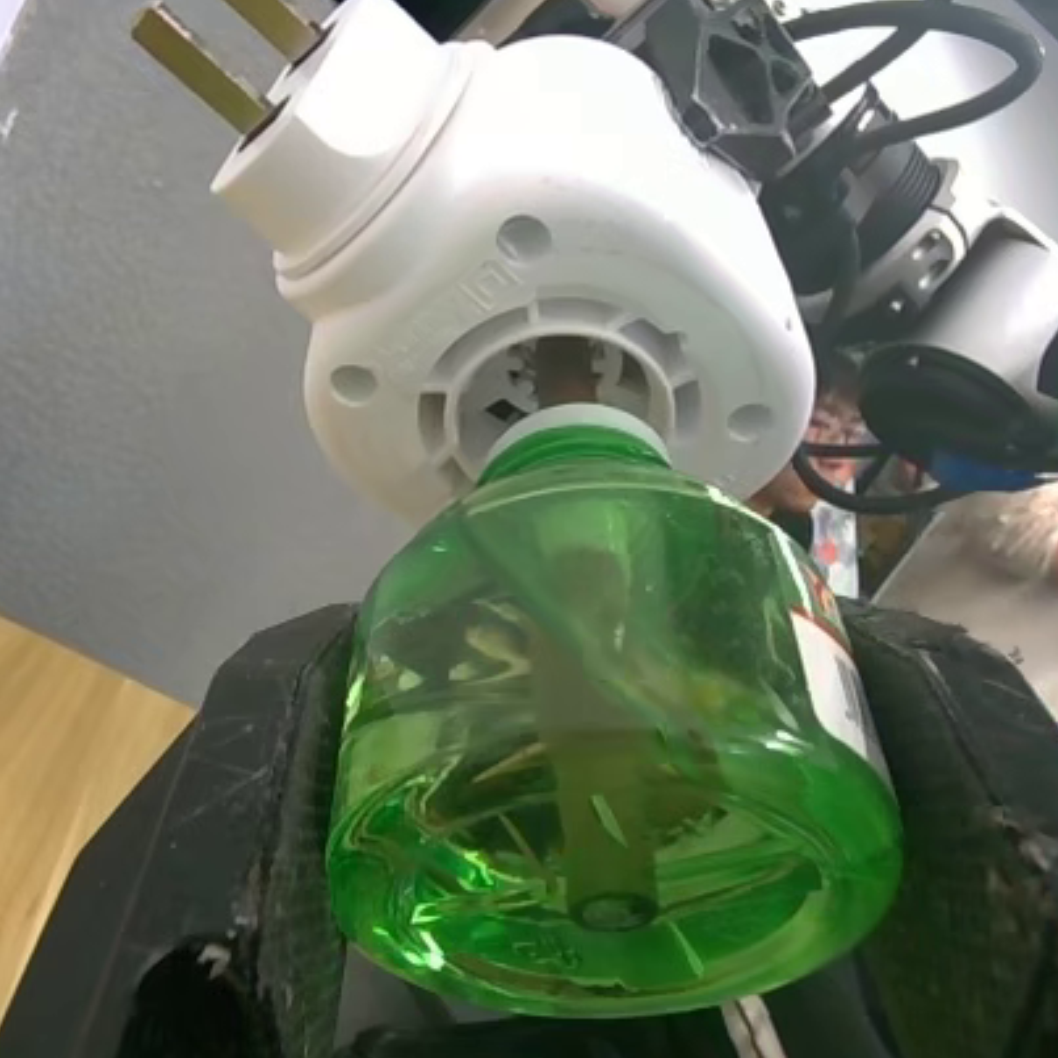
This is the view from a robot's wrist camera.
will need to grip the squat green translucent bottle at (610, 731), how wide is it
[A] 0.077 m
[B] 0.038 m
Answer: [B] 0.038 m
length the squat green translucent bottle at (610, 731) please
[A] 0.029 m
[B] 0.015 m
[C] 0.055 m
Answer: [C] 0.055 m
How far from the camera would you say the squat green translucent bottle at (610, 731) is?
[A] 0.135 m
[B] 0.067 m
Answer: [B] 0.067 m
